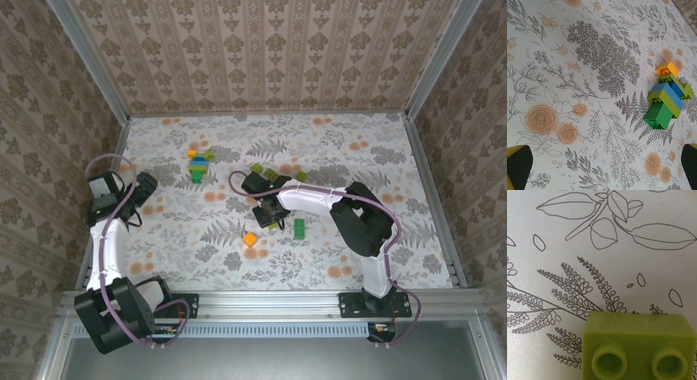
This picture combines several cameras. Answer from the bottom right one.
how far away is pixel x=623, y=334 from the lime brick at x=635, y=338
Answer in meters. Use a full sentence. The vector from the lime brick at x=635, y=338 to pixel x=623, y=334 has a length of 0.004m.
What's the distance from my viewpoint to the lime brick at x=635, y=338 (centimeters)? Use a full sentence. From the lens, the lime brick at x=635, y=338 is about 7.6cm away.
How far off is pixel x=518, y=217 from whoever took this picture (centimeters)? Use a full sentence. The camera is separated from pixel x=518, y=217 by 8.9cm.
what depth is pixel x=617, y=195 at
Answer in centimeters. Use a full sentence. The z-distance from the camera to pixel x=617, y=195 is 8.5cm.
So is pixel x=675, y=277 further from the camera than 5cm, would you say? yes
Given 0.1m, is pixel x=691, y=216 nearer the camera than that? yes
